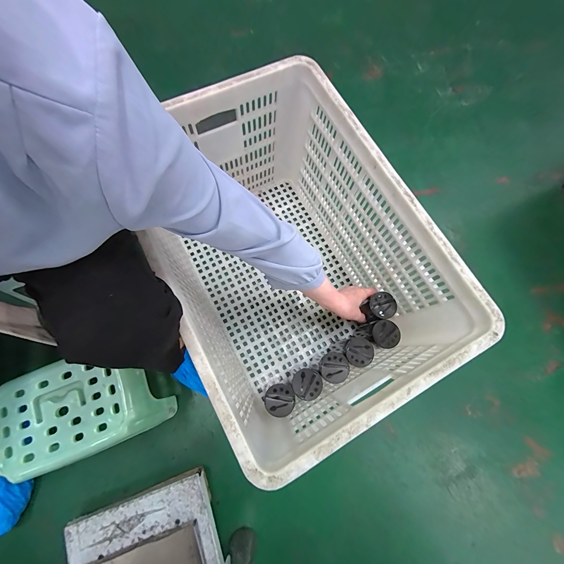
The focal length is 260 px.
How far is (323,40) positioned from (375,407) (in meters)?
1.47

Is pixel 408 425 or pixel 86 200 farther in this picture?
pixel 408 425

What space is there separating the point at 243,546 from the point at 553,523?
68.5 cm

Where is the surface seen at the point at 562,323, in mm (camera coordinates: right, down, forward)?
(772, 113, 729)

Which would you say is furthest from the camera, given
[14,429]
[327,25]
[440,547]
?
[327,25]

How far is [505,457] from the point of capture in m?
0.63

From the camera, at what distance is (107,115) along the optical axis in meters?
0.17

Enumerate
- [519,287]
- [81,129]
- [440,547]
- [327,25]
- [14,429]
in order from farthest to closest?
1. [327,25]
2. [519,287]
3. [440,547]
4. [14,429]
5. [81,129]

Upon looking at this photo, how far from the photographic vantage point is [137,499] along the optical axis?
0.57 m

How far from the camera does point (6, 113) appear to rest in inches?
6.01

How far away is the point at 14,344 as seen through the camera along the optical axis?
67.8 cm

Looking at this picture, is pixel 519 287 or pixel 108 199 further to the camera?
pixel 519 287

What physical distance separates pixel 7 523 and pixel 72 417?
315mm

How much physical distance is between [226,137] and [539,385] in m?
0.99

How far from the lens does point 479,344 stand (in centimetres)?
37.9

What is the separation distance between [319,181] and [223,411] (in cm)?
56.8

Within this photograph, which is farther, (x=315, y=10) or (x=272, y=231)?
(x=315, y=10)

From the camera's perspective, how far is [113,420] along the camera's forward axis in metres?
0.50

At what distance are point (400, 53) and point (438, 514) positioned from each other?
1.41 metres

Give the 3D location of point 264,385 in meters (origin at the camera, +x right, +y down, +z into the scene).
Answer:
(-0.044, 0.262, 0.669)

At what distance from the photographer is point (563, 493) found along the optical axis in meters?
0.60

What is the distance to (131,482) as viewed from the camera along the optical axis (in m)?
0.62

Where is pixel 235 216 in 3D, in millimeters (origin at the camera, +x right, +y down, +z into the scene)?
(-56, -80, 323)
